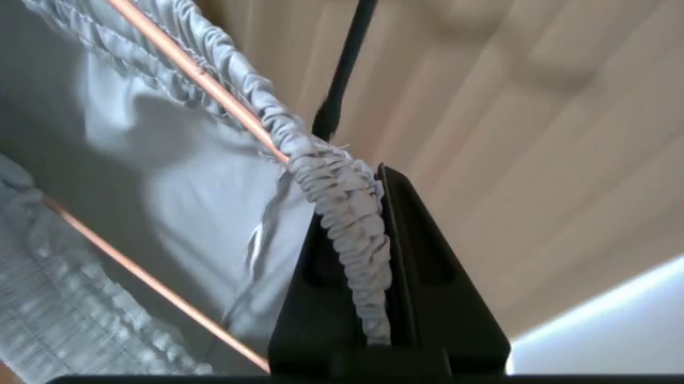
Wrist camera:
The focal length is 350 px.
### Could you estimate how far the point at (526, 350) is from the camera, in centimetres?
107.8

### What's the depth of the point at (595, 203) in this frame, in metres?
0.759

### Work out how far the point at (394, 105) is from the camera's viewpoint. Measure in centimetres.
65.0

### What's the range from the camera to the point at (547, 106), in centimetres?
62.0

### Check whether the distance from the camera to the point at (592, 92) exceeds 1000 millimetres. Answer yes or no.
No.

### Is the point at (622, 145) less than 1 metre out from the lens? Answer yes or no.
Yes.

